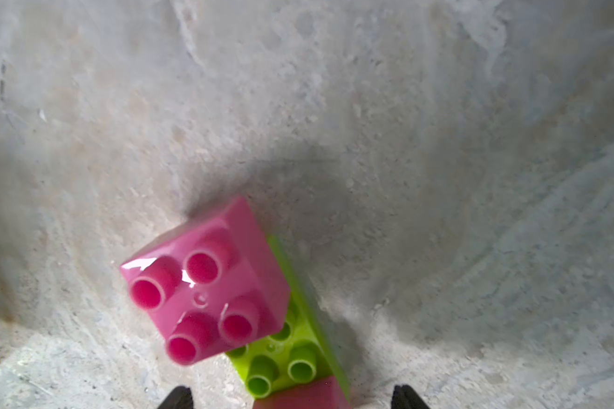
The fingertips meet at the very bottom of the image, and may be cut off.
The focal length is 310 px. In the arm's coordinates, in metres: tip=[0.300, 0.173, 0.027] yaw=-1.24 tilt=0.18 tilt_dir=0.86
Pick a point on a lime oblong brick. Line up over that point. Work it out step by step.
Lime oblong brick: at (282, 355)
Going straight down, the gripper lands at: (289, 403)
Error right in the picture ≈ -0.004 m
Error up in the picture ≈ 0.008 m
Picture right, in the arm's axes = (cos(yaw), sin(yaw)) = (cos(-1.24), sin(-1.24)) = (0.325, -0.946)
Picture up, in the arm's axes = (-sin(yaw), cos(yaw)) = (0.946, 0.325)
Move = error right × picture right + error up × picture up = -0.004 × (0.325, -0.946) + 0.008 × (0.946, 0.325) = (0.006, 0.006) m
Target = tip + move = (0.300, 0.173) + (0.006, 0.006) = (0.306, 0.179) m
Distance to move = √(0.006² + 0.006²) = 0.008 m
Lined up before moving (within 0.02 m)? 0.008 < 0.02, so yes
